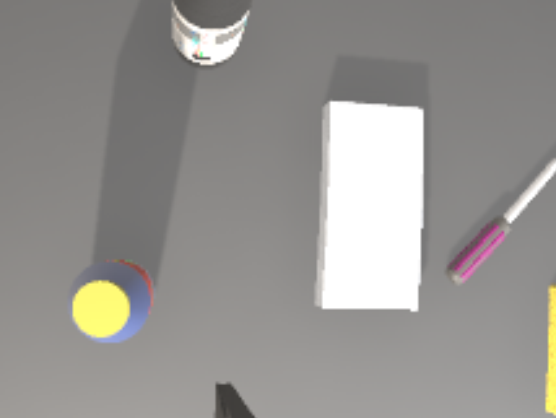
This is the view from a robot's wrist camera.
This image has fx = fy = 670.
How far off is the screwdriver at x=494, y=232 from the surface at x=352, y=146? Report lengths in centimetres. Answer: Approx. 13.7 cm
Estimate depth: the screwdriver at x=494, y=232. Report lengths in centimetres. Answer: Approx. 51.3 cm
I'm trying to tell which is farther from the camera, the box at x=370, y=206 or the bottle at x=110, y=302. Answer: The box
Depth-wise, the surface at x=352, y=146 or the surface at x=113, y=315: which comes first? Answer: The surface at x=113, y=315
